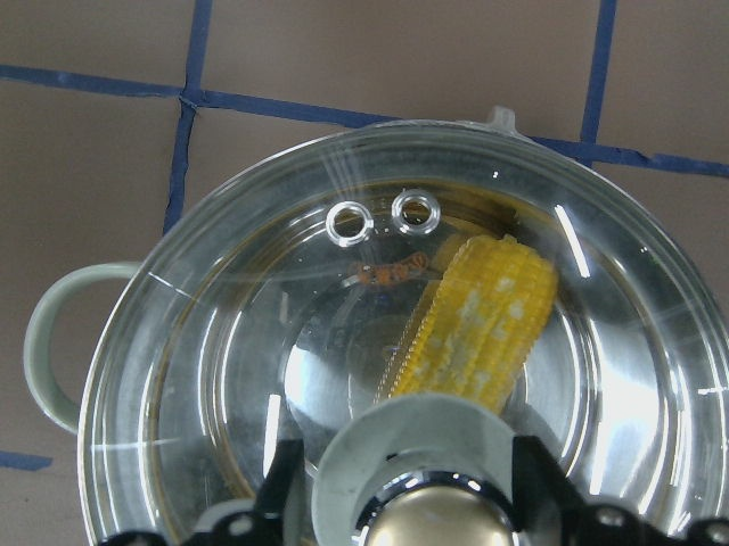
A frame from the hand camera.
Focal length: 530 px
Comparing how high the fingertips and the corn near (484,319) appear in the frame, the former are lower.
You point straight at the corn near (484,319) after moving 39 mm right and 30 mm up.
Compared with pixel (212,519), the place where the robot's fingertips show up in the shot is higher.
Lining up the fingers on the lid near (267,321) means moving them 65 mm left and 19 mm up.
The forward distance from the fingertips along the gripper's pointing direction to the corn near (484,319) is 74 mm.
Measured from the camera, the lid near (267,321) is 279 mm away.
